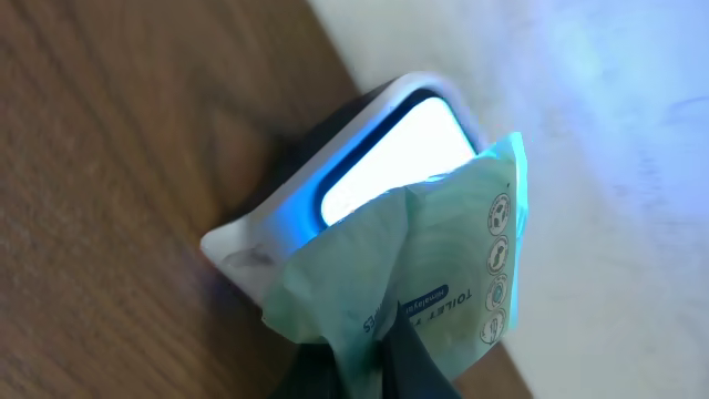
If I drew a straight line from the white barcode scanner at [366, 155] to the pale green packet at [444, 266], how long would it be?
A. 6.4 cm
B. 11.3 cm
A.
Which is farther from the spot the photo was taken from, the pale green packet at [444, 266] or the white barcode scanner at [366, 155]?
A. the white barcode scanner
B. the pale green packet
A.
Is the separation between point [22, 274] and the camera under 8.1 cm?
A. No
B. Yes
A.
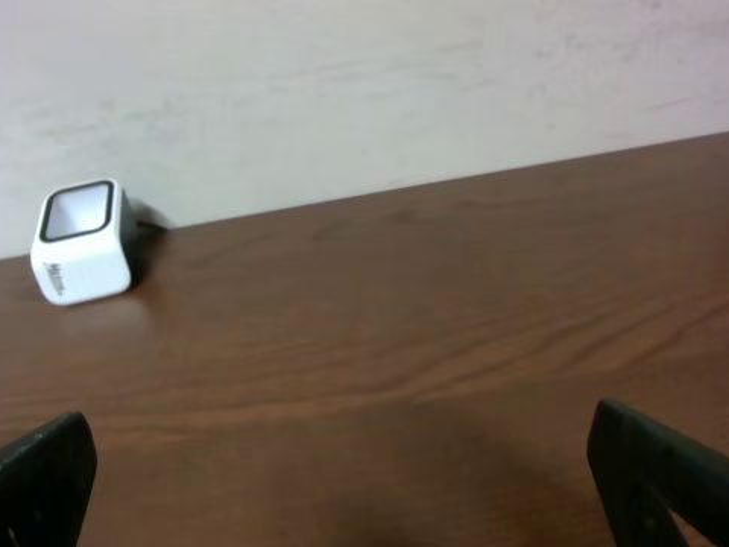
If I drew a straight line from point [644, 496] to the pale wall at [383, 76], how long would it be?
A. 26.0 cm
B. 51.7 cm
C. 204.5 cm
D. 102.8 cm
B.
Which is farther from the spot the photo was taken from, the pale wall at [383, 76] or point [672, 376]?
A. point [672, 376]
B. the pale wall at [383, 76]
B.
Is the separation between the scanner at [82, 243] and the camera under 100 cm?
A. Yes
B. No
A.
